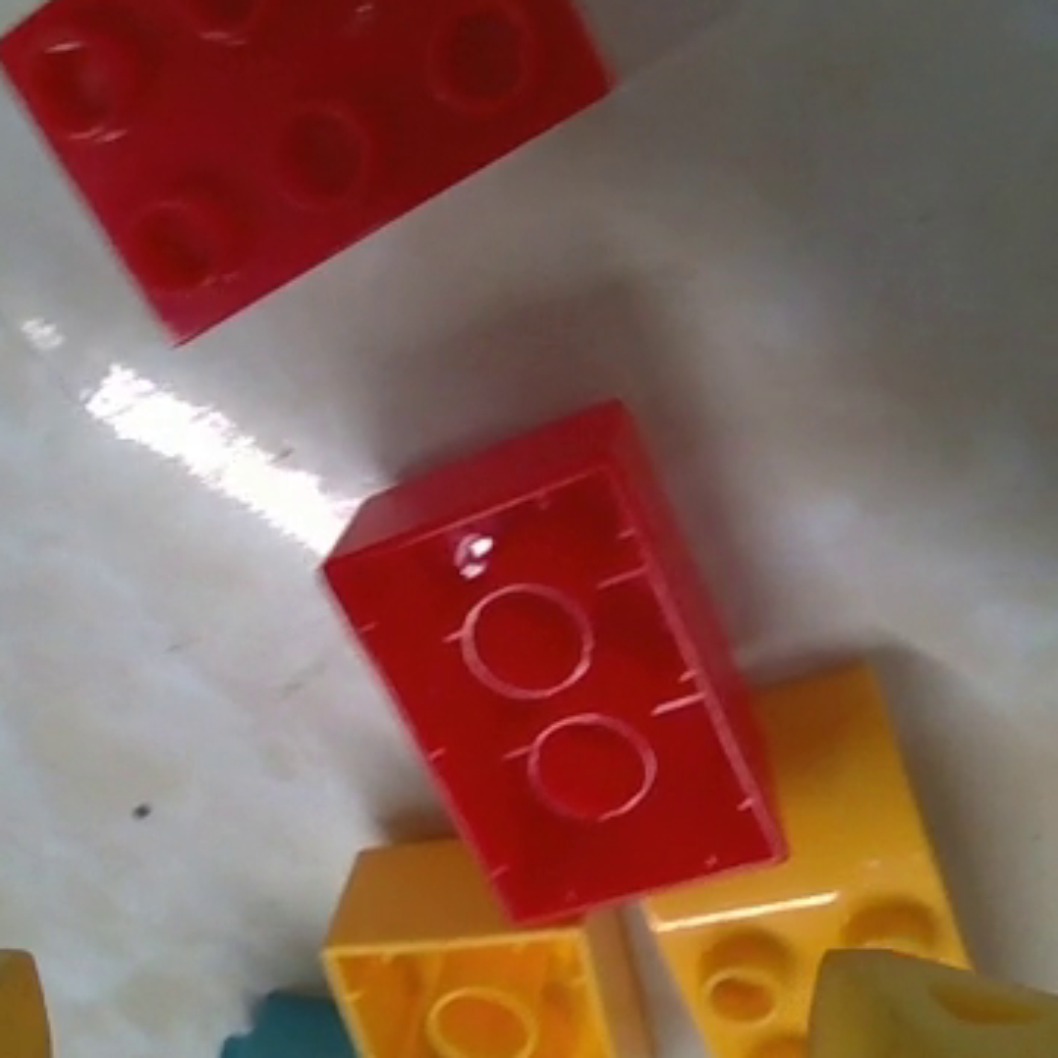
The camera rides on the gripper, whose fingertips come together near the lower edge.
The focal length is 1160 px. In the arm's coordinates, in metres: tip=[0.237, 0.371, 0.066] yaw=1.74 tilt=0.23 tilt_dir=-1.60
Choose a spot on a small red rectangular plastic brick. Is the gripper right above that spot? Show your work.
Small red rectangular plastic brick: pixel (555, 661)
Where the gripper would land: (496, 778)
Offset right in the picture ≈ 0.005 m
Offset up in the picture ≈ 0.014 m
Picture right, in the arm's axes = (cos(yaw), sin(yaw)) = (cos(1.74), sin(1.74)) = (-0.168, 0.986)
Picture up, in the arm's axes = (-sin(yaw), cos(yaw)) = (-0.986, -0.168)
Move = offset right × picture right + offset up × picture up = 0.005 × (-0.168, 0.986) + 0.014 × (-0.986, -0.168) = (-0.015, 0.003) m
Goal = tip + move = (0.237, 0.371) + (-0.015, 0.003) = (0.222, 0.374) m
Distance to move = √((-0.015)² + 0.003²) = 0.015 m
Lined up (within 0.02 m)? 0.015 < 0.02, so yes
